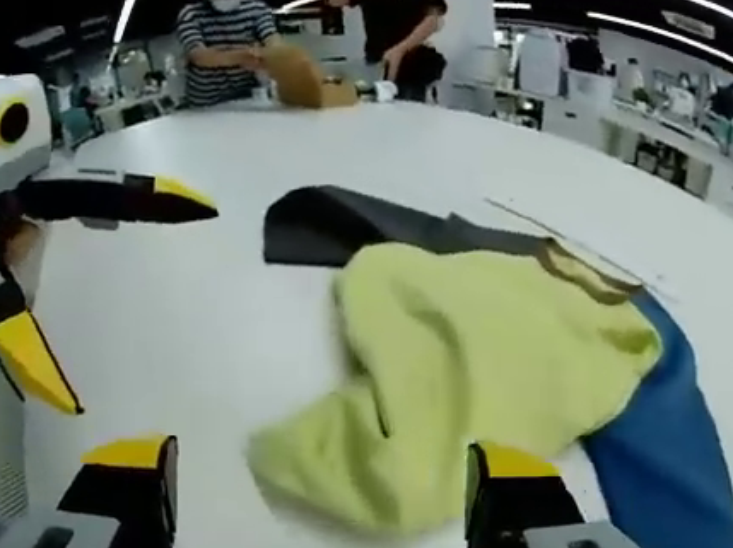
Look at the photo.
camera range to the spot at [450, 477] (centimeters) ... 15.1
camera range to the spot at [443, 314] (centimeters) ... 23.5
camera range to the spot at [147, 45] (centimeters) ... 380.2
camera range to the spot at [294, 139] (centimeters) ... 75.9
camera range to the spot at [612, 202] (centimeters) ... 51.0
camera range to the spot at [180, 384] (centimeters) ... 21.9
